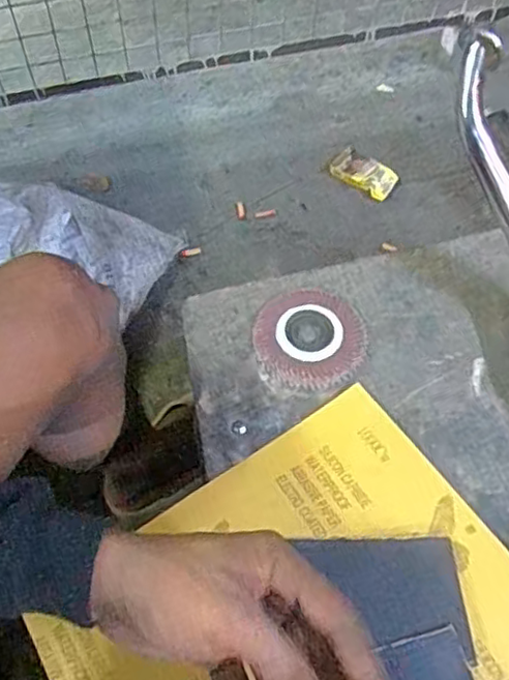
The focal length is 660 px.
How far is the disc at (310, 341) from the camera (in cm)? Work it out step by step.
Edge pixels: (252, 341), (367, 341)
Actual span ≈ 8.9 cm
Span in pixels = 367 − 252 = 115 px
Depth = focal length × actual span ÷ span in pixels = 660 × 8.9 ÷ 115 = 51.1 cm
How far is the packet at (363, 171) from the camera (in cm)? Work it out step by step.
Edge pixels: (333, 158), (393, 191)
Actual span ≈ 11.9 cm
Span in pixels = √((393 − 333)² + (191 − 158)²) = 68 px
Depth = focal length × actual span ÷ span in pixels = 660 × 11.9 ÷ 68 = 115.5 cm
